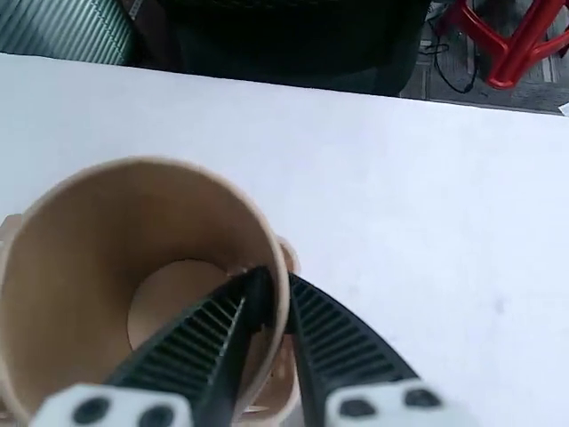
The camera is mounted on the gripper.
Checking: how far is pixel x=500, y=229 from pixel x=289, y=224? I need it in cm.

16.7 centimeters

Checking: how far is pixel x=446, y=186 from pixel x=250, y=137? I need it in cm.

17.0 centimeters

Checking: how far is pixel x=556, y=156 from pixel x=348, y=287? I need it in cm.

21.1 centimeters

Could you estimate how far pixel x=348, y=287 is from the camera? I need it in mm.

307 millimeters

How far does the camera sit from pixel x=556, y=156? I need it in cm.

33.9 centimeters

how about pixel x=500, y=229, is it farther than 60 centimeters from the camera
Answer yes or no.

no

